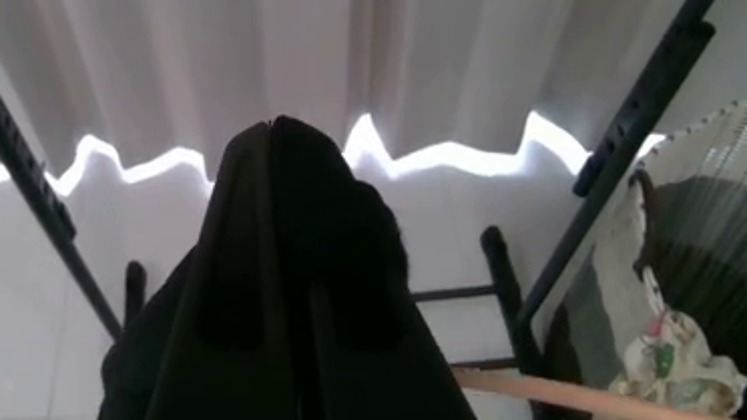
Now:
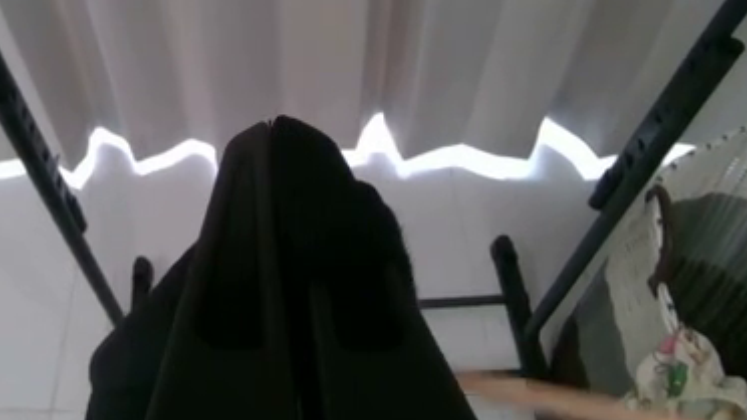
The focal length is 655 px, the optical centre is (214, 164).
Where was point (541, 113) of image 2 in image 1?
[527, 108]
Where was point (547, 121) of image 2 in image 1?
[533, 116]
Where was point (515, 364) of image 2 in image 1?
[508, 353]
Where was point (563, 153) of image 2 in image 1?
[551, 148]
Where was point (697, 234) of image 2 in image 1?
[682, 217]
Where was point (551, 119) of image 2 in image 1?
[537, 114]
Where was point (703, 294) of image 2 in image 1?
[691, 276]
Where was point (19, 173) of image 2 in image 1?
[4, 179]
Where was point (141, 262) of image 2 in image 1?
[134, 266]
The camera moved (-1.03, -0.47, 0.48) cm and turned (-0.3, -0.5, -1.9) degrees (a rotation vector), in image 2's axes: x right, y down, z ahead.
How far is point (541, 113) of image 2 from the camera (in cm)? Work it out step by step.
Match in image 1: (527, 108)
Lens distortion: small
With the camera's turn undone = (527, 108) rotated by (0.3, 0.5, 1.9) degrees = (536, 115)
Disparity in x = 536 − 541 = -5 px, too small to triangulate
Estimated depth ≈ 125.0 cm
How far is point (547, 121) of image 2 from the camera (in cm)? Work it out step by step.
Match in image 1: (533, 116)
Lens distortion: small
With the camera's turn undone = (533, 116) rotated by (0.3, 0.5, 1.9) degrees = (542, 123)
Disparity in x = 542 − 547 = -5 px, too small to triangulate
Estimated depth ≈ 136.5 cm
